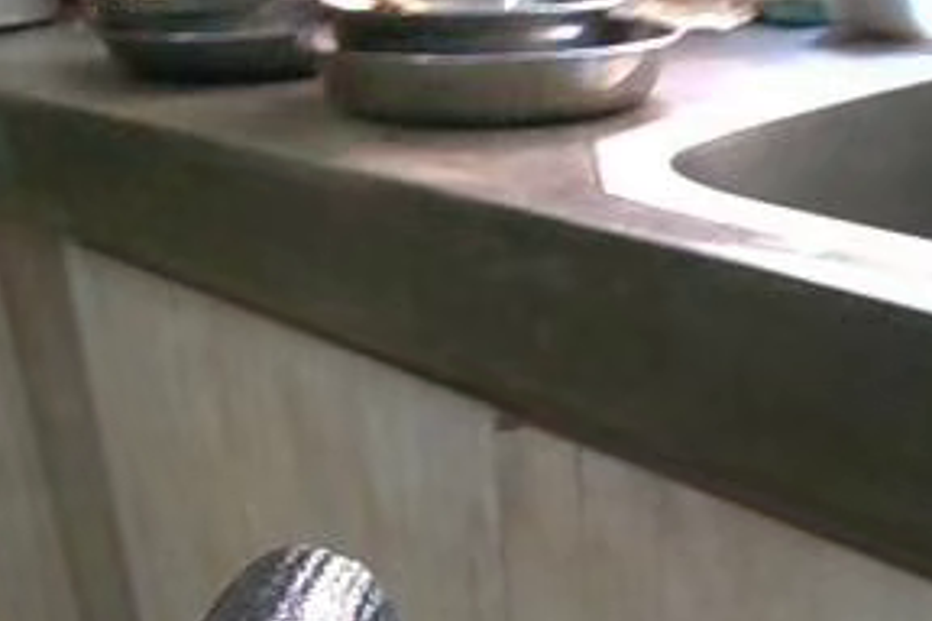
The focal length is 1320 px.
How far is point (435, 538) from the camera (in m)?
0.592
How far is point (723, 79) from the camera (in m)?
0.699
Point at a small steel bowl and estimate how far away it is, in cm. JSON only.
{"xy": [454, 17], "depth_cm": 56.2}
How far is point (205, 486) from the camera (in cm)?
75.4
